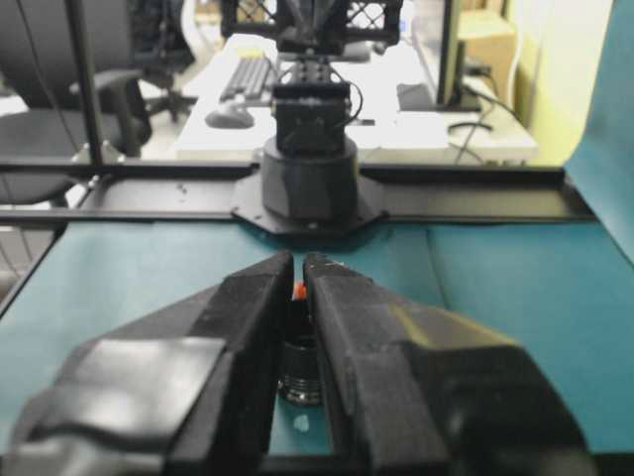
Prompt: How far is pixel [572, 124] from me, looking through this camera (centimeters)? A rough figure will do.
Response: Estimated at 187 centimeters.

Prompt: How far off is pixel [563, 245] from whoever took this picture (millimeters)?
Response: 797 millimeters or so.

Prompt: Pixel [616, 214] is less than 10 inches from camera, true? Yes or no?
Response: no

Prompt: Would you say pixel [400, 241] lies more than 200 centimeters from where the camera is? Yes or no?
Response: no

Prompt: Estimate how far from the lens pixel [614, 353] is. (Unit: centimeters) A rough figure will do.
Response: It's roughly 60 centimeters from the lens.

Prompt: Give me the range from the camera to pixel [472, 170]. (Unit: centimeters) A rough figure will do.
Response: About 96 centimeters.

